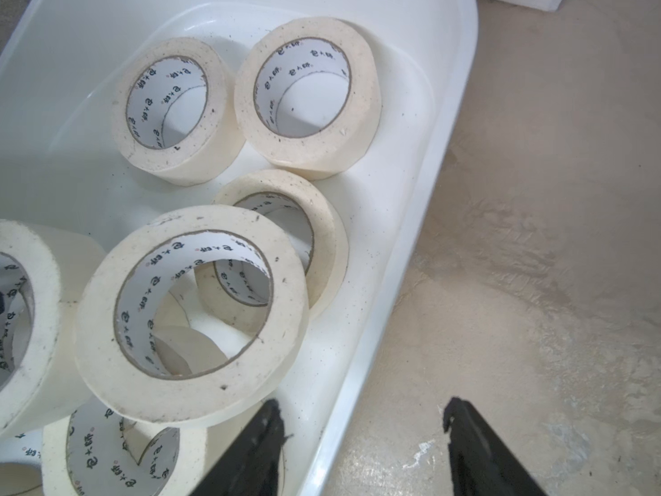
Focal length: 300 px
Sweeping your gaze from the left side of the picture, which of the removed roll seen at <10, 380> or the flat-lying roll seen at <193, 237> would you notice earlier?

The removed roll.

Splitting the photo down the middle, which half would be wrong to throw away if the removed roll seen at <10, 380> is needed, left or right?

Left.

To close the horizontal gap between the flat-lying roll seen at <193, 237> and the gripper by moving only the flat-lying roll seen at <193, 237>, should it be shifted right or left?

Right.

